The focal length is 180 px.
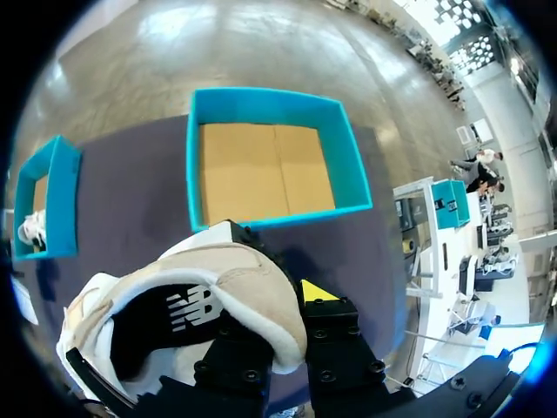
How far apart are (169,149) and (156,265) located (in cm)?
42.6

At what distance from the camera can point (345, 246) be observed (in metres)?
0.514

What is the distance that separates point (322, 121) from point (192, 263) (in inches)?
21.25

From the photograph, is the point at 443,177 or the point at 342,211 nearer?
the point at 342,211

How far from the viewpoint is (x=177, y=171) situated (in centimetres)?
37.5

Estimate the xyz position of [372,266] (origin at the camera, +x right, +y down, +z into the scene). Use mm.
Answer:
(268, 172, 546)

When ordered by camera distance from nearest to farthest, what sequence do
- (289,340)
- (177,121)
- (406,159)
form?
1. (289,340)
2. (177,121)
3. (406,159)

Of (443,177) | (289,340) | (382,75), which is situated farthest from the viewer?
(443,177)

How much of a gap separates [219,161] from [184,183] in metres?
0.101

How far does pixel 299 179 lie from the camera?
48.5 centimetres

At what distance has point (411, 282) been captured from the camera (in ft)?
3.841

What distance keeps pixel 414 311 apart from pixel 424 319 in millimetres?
270

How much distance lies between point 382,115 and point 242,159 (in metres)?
2.538

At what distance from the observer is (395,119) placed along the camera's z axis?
2.241 m

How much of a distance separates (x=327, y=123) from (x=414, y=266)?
137.9 cm

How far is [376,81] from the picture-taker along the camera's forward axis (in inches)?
90.98

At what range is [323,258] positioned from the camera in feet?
1.583

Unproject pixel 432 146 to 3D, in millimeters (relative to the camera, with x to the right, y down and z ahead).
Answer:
(2876, -1366, 2720)

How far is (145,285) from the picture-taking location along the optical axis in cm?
6.9

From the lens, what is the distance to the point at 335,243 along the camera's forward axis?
0.504 meters

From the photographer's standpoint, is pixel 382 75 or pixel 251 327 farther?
pixel 382 75

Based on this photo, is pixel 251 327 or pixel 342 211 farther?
pixel 342 211

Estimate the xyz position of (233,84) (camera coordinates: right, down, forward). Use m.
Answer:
(-0.525, -1.197, 1.320)
